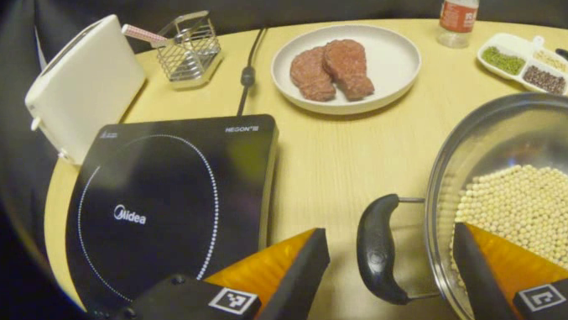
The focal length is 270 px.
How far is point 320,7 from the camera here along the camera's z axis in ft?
1.50

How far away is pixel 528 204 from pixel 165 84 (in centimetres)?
59.7

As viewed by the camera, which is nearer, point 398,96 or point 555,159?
point 555,159

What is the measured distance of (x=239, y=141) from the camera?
0.26 m

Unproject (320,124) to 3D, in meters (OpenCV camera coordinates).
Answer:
(0.045, -0.049, 0.323)

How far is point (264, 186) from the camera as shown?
22.5cm

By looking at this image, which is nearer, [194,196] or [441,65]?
[194,196]

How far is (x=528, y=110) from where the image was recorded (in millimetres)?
164

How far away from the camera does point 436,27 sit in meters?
0.40

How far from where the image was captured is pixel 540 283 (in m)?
0.06

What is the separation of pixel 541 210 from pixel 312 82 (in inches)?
12.95

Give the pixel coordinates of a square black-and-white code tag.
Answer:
[232, 301]

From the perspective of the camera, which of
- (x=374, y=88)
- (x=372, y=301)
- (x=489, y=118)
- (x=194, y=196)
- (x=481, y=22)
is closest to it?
(x=489, y=118)

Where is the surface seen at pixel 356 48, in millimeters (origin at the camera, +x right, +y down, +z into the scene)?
(105, -197, 373)

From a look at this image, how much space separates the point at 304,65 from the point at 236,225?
0.937ft

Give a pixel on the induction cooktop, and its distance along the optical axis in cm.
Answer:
[171,203], 23.4 cm

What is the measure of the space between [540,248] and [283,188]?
10.27 inches

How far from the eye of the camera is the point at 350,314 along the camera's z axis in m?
0.19

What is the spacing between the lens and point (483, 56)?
298mm
